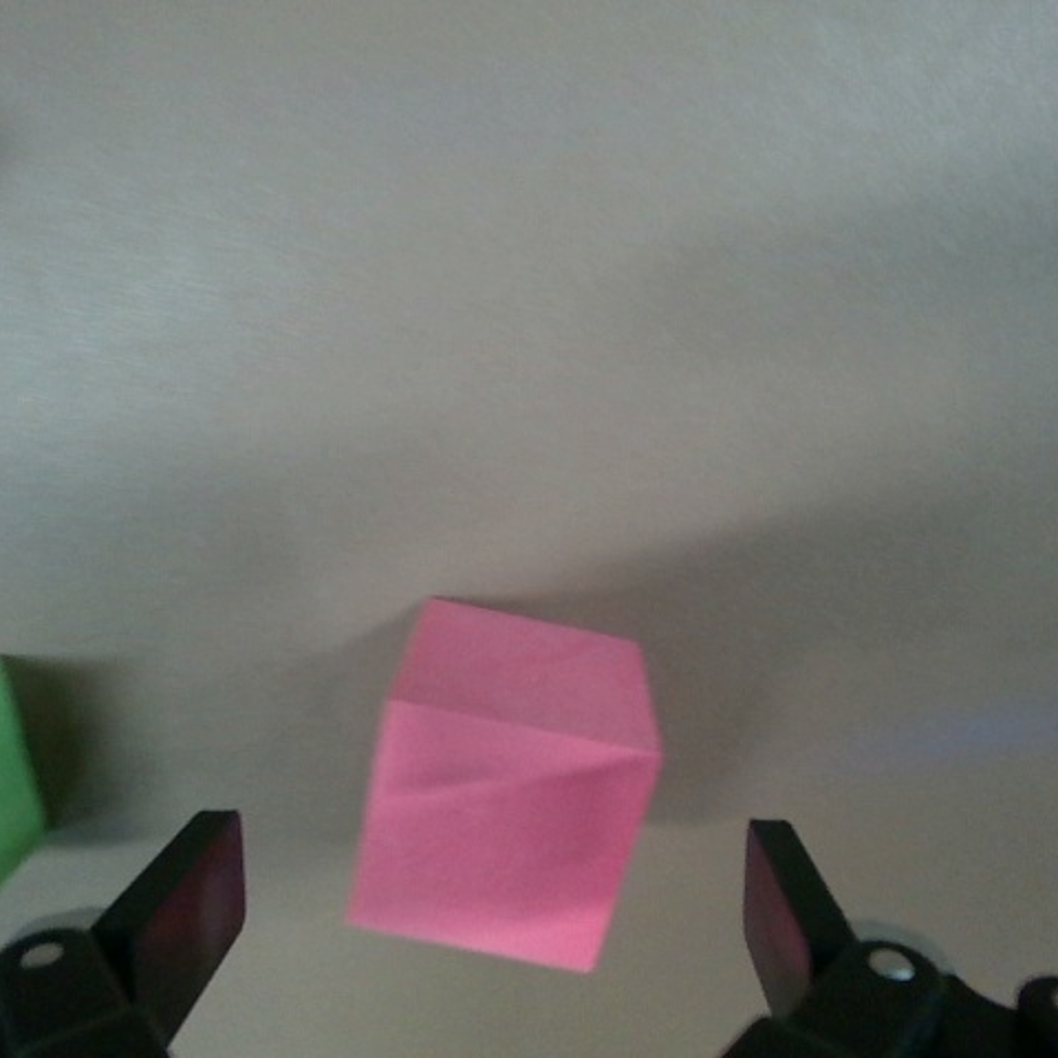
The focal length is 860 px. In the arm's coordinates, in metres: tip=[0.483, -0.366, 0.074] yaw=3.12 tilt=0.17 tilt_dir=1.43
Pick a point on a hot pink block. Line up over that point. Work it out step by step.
Hot pink block: at (508, 787)
Going straight down, the gripper lands at: (503, 798)
Gap right in the picture ≈ 0.001 m
Gap up in the picture ≈ 0.003 m
Picture right, in the arm's axes = (cos(yaw), sin(yaw)) = (cos(3.12), sin(3.12)) = (-1.000, 0.022)
Picture up, in the arm's axes = (-sin(yaw), cos(yaw)) = (-0.022, -1.000)
Move = gap right × picture right + gap up × picture up = 0.001 × (-1.000, 0.022) + 0.003 × (-0.022, -1.000) = (-0.001, -0.003) m
Target = tip + move = (0.483, -0.366) + (-0.001, -0.003) = (0.482, -0.369) m
Distance to move = √((-0.001)² + (-0.003)²) = 0.003 m
Already lined up (within 0.02 m)? 0.003 < 0.02, so yes
